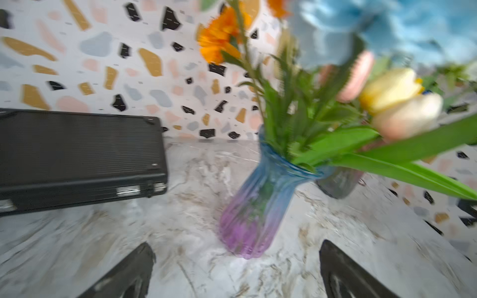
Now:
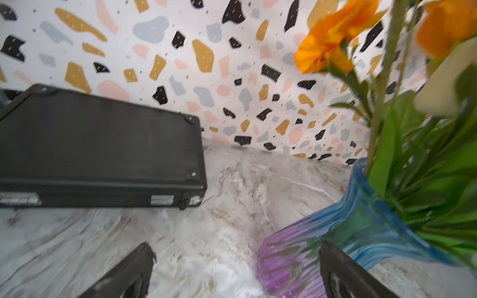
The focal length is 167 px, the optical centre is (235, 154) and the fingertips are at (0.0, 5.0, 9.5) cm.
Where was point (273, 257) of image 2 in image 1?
[230, 220]
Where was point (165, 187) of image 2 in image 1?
[129, 178]
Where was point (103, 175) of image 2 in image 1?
[71, 176]
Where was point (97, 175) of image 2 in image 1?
[65, 177]
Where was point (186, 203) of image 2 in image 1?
[152, 190]
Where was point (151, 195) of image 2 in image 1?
[117, 187]
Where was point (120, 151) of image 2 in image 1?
[85, 155]
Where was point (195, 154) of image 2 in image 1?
[156, 148]
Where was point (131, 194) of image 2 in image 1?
[98, 189]
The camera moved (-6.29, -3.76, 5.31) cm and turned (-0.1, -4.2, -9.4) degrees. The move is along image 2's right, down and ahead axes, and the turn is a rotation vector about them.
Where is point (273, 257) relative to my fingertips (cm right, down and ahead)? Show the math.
Match in image 1: (230, 220)
Lens distortion: small
Corrected for the turn = (230, 220) rotated by (0.1, 4.2, 9.4) degrees = (232, 219)
Disparity in x = 232 - 273 = -41 px
Pixels from centre = 232 - 235 = -3 px
Depth = (focal length × move right - pixels from centre × move ahead) / disparity = (167 × (-6.29) - (-3) × 5.31) / (-41) = (-1050.43 - (-15.93)) / (-41) = -1034.5 / (-41) = 25.2 cm
Right of the camera ≈ 5.7 cm
Down from the camera ≈ 14.6 cm
Offset = (right, down, depth) - fingertips = (5.7, 14.6, 25.2) - (0.0, 5.0, 9.5) = (5.7, 9.6, 15.7) cm
Between the fingers? no
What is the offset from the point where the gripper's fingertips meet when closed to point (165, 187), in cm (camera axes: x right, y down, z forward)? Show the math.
Match in image 1: (129, 178)
Lens distortion: small
Corrected for the turn = (129, 178) rotated by (0.1, 4.2, 9.4) degrees = (143, 161)
Disparity in y = 161 - 187 = -26 px
Pixels from centre = 161 - 154 = 7 px
Depth = (focal length × move down - pixels from centre × move ahead) / disparity = (167 × (-3.76) - 7 × 5.31) / (-26) = (-627.92 - 37.17) / (-26) = -665.09 / (-26) = 25.6 cm
Right of the camera ≈ -10.7 cm
Down from the camera ≈ 4.7 cm
Offset = (right, down, depth) - fingertips = (-10.7, 4.7, 25.6) - (0.0, 5.0, 9.5) = (-10.7, -0.3, 16.1) cm
Between the fingers? no
